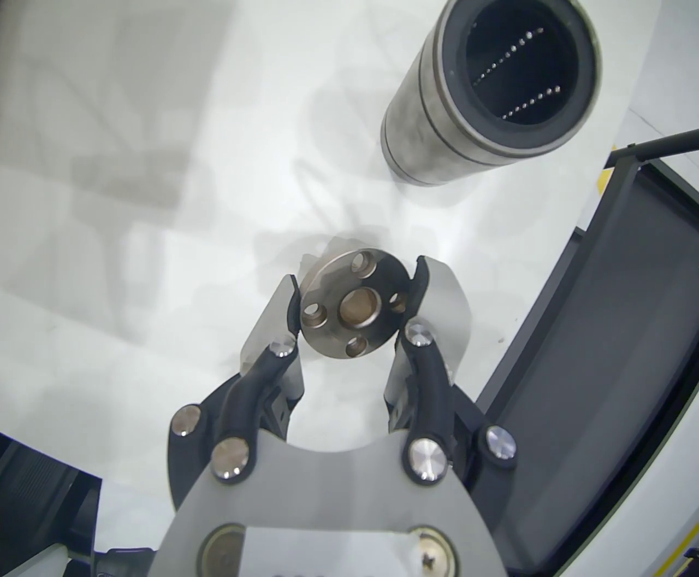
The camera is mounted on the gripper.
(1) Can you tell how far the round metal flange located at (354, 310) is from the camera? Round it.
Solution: 12 centimetres
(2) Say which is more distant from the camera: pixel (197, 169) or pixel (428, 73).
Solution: pixel (197, 169)
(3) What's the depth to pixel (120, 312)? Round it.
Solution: 14 centimetres
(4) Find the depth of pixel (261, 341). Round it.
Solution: 9 centimetres
